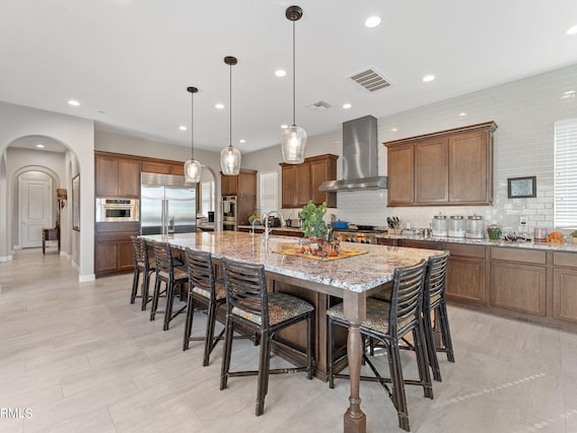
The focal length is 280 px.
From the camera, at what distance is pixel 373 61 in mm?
3271

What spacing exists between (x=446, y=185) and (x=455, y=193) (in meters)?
0.17

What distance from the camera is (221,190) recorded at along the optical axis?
785 centimetres

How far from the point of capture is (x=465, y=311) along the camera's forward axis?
363 centimetres

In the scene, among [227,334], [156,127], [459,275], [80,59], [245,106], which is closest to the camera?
[227,334]

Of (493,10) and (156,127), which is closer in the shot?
(493,10)

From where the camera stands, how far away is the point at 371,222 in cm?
537

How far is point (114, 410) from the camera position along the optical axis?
5.89 feet

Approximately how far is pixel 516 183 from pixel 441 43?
2182 mm

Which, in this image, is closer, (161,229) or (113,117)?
(113,117)

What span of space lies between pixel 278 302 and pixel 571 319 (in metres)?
3.20

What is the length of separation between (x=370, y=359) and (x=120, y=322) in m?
2.74

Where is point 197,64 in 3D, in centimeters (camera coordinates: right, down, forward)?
(-108, -180, 332)

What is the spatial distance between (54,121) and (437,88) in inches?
244

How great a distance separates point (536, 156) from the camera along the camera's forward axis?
12.1ft

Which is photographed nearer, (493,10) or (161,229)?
(493,10)

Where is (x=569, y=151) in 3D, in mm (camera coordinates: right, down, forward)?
(3438, -795, 3506)

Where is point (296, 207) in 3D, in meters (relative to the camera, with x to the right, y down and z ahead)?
(0.18, -0.21, 6.57)

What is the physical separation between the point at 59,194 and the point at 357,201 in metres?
8.69

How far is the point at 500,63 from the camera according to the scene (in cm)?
335

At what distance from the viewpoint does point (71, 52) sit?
303cm

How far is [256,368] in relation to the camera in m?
2.29

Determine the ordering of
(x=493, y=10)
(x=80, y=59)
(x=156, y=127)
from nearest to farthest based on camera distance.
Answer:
1. (x=493, y=10)
2. (x=80, y=59)
3. (x=156, y=127)
